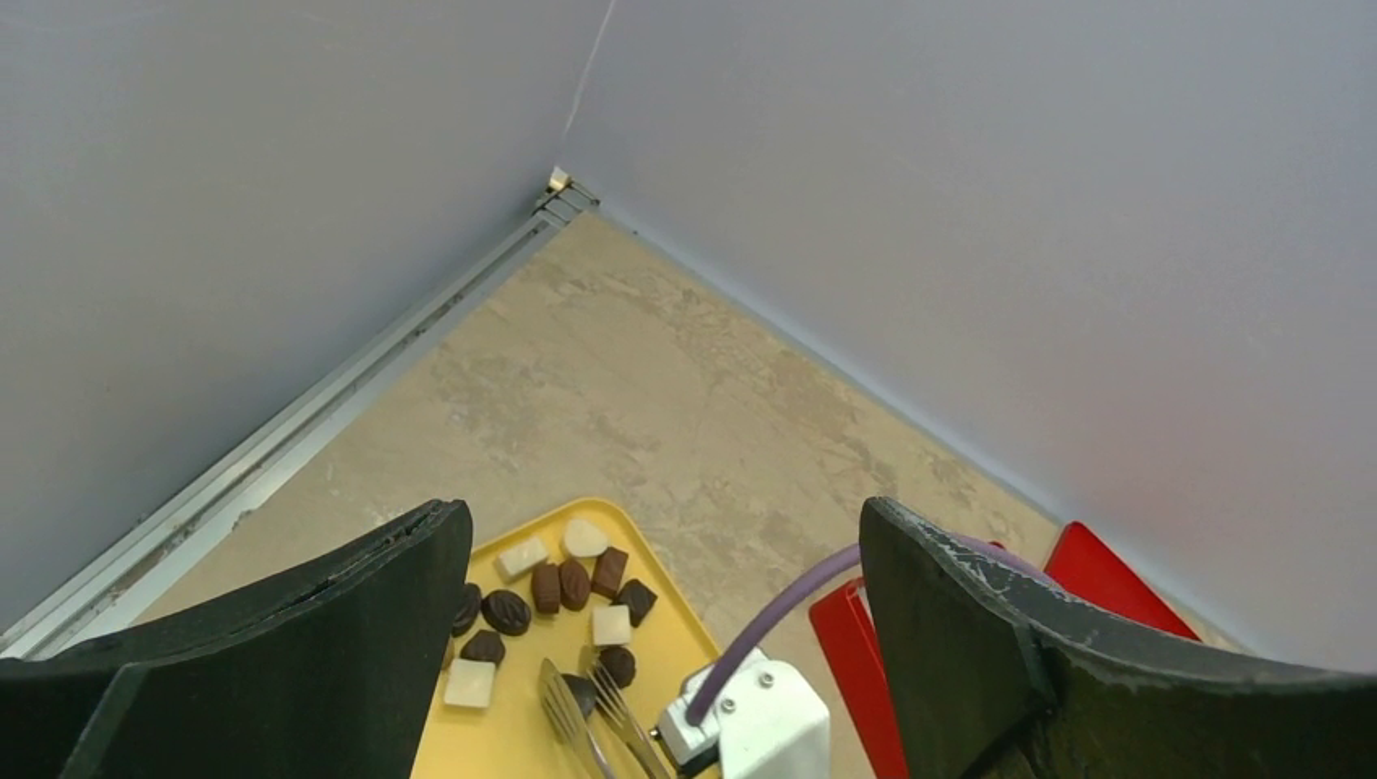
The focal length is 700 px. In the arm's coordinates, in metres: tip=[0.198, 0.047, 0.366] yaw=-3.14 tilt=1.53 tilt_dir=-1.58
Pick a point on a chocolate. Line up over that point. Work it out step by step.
Chocolate: at (504, 607)
Going straight down, the gripper lands: below the picture
Gap right in the picture ≈ 0.020 m
Gap up in the picture ≈ 0.116 m
Picture right, in the arm's axes = (cos(yaw), sin(yaw)) = (cos(-3.14), sin(-3.14)) = (-1.000, -0.002)
Picture up, in the arm's axes = (-sin(yaw), cos(yaw)) = (0.002, -1.000)
Move = gap right · picture right + gap up · picture up = 0.020 · (-1.000, -0.002) + 0.116 · (0.002, -1.000) = (-0.020, -0.116) m
Target = tip + move = (0.198, 0.047) + (-0.020, -0.116) = (0.178, -0.069) m
Distance to move = √((-0.020)² + (-0.116)²) = 0.118 m
Lined up before moving (within 0.02 m)? 0.118 ≥ 0.02, so no
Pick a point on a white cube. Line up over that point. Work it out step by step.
White cube: at (609, 615)
Going straight down, the gripper lands: below the picture
Gap right in the picture ≈ 0.093 m
Gap up in the picture ≈ 0.123 m
Picture right, in the arm's axes = (cos(yaw), sin(yaw)) = (cos(-3.14), sin(-3.14)) = (-1.000, -0.002)
Picture up, in the arm's axes = (-sin(yaw), cos(yaw)) = (0.002, -1.000)
Move = gap right · picture right + gap up · picture up = 0.093 · (-1.000, -0.002) + 0.123 · (0.002, -1.000) = (-0.093, -0.123) m
Target = tip + move = (0.198, 0.047) + (-0.093, -0.123) = (0.105, -0.076) m
Distance to move = √((-0.093)² + (-0.123)²) = 0.154 m
Lined up before moving (within 0.02 m)? 0.154 ≥ 0.02, so no
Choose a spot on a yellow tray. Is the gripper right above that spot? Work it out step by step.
Yellow tray: at (494, 742)
Going straight down, the gripper lands: below the picture
Gap right in the picture ≈ 0.031 m
Gap up in the picture ≈ 0.037 m
Picture right, in the arm's axes = (cos(yaw), sin(yaw)) = (cos(-3.14), sin(-3.14)) = (-1.000, -0.002)
Picture up, in the arm's axes = (-sin(yaw), cos(yaw)) = (0.002, -1.000)
Move = gap right · picture right + gap up · picture up = 0.031 · (-1.000, -0.002) + 0.037 · (0.002, -1.000) = (-0.031, -0.037) m
Target = tip + move = (0.198, 0.047) + (-0.031, -0.037) = (0.167, 0.010) m
Distance to move = √((-0.031)² + (-0.037)²) = 0.048 m
Lined up (within 0.02 m)? 0.048 ≥ 0.02, so no
